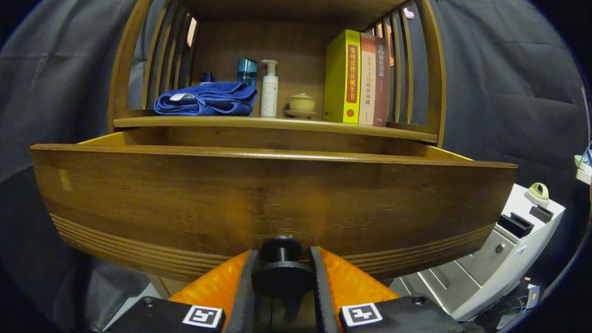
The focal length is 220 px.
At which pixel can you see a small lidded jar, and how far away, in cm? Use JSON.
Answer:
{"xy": [302, 104], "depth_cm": 56.8}

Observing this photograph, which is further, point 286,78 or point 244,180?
point 286,78

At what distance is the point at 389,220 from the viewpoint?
0.143 m

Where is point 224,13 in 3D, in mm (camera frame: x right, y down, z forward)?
(-218, -553, 494)

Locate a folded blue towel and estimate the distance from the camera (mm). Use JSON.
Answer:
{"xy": [205, 99], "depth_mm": 352}

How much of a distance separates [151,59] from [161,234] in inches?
17.11

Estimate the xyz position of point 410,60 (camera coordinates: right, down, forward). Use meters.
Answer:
(0.262, -0.272, 0.389)

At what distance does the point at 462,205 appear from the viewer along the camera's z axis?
0.498 feet

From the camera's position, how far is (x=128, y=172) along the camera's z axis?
0.114 metres

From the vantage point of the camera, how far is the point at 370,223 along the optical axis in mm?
142

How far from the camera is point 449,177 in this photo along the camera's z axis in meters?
0.140

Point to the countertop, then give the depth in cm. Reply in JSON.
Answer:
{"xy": [227, 122], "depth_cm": 28.3}

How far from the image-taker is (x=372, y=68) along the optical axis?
46.5 cm

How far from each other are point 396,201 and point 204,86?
16.58 inches

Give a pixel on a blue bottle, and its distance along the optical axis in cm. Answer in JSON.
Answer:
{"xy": [246, 71], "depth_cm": 53.9}

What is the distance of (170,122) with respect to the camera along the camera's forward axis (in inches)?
10.92

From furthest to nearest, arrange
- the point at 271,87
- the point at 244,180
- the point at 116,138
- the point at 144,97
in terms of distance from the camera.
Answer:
the point at 271,87, the point at 144,97, the point at 116,138, the point at 244,180

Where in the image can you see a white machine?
[493,251]

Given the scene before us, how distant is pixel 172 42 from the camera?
407 mm

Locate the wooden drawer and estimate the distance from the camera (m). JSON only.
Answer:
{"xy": [186, 198], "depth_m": 0.123}

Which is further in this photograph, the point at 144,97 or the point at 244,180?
the point at 144,97

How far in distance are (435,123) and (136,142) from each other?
511mm

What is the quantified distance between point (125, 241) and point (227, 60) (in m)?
0.646
